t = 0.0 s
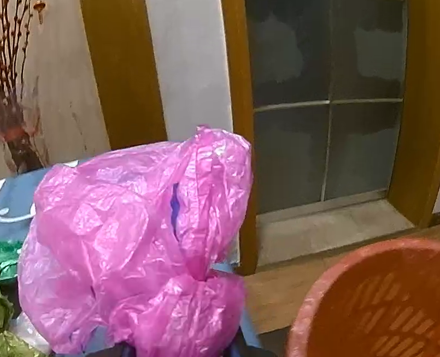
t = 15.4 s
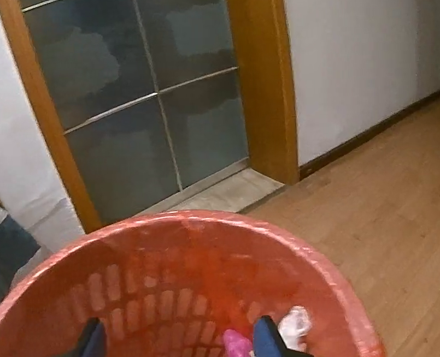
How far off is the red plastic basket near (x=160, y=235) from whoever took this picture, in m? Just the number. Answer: 0.285
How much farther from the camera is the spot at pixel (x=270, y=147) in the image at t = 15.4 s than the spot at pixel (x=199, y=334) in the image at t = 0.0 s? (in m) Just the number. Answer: 1.577
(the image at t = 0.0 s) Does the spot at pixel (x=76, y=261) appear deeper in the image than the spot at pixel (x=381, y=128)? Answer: Nope
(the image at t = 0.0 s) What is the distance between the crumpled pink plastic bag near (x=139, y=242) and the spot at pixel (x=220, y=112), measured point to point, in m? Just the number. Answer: 0.896
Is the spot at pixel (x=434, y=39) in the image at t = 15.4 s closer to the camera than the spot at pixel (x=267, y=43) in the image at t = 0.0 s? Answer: Nope
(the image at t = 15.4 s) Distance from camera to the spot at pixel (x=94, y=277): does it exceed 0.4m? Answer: Nope
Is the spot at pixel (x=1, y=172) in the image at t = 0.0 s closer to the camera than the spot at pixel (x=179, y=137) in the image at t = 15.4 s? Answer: Yep
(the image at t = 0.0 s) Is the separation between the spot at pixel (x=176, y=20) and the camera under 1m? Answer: Yep
